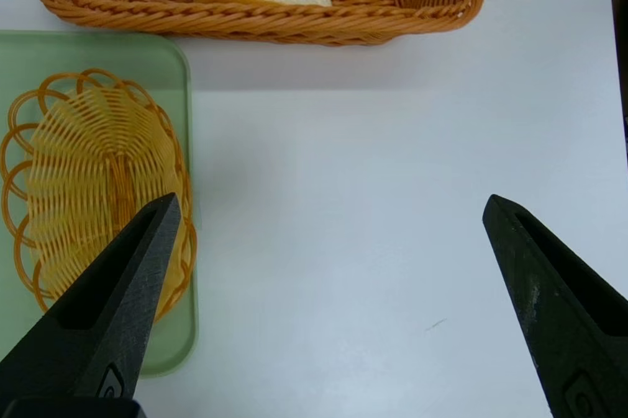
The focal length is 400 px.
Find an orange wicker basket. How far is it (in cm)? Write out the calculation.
Position in the image: (359, 22)
Endpoints: (71, 22), (467, 22)
Apparent size = 467 − 71 = 396 px
True size ≈ 25.8 cm
Depth = focal length × true size / apparent size = 400 × 25.8 / 396 = 26.1 cm
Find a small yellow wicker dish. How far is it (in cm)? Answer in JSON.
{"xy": [103, 163], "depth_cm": 30.2}
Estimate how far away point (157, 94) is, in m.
0.325
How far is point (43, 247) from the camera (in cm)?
27.1
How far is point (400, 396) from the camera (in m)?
0.328
